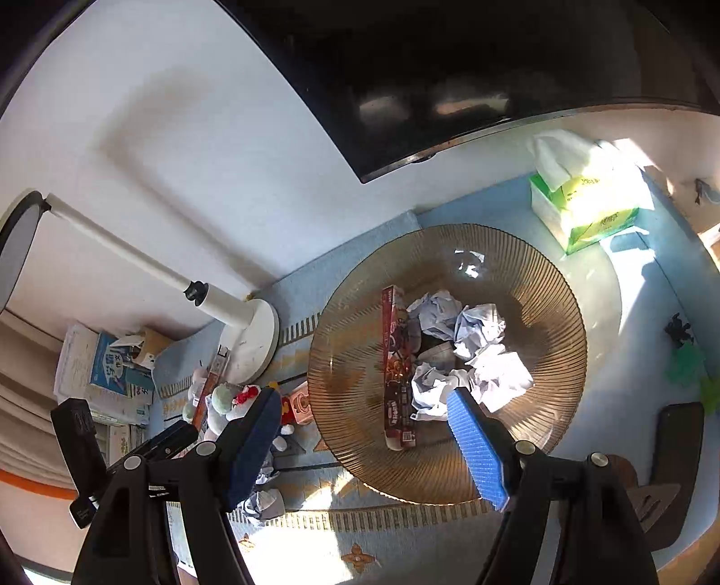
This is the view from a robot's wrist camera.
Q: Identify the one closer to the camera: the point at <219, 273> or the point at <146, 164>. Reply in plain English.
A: The point at <219, 273> and the point at <146, 164> differ in depth, and the closer of them is the point at <146, 164>.
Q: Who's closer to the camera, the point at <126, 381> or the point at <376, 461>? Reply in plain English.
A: In this photo, of the point at <126, 381> and the point at <376, 461>, the one closer to the camera is the point at <376, 461>.
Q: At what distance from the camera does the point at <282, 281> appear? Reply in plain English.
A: In this image, the depth of the point at <282, 281> is roughly 49.0 centimetres.
